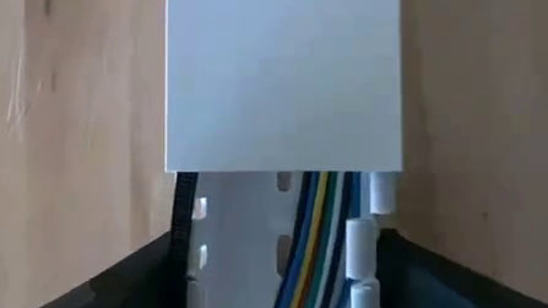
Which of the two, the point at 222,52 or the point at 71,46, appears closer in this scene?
the point at 222,52

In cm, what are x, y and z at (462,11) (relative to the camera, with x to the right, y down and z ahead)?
(6.2, -4.7, 14.0)

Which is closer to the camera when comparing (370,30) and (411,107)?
(370,30)

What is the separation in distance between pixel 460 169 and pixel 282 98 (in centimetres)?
7.8

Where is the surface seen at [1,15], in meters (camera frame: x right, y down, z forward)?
(-0.108, -0.055, 0.151)

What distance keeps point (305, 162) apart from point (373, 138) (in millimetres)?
15

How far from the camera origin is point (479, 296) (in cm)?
7.0

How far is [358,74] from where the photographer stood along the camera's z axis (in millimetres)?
88

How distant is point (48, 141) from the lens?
14.5cm

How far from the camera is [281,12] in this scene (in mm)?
88

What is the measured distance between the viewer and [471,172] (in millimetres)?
135

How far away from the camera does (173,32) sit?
87 millimetres

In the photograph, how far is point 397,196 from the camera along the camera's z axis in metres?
0.135

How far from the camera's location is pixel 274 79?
0.087 m

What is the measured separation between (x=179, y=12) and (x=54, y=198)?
3.79 inches

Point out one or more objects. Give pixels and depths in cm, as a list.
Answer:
- thin black strip (183, 247): 9.2 cm
- flat white lid (282, 60): 8.8 cm

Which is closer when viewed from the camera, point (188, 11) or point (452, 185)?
point (188, 11)

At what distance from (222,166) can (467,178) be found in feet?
0.292
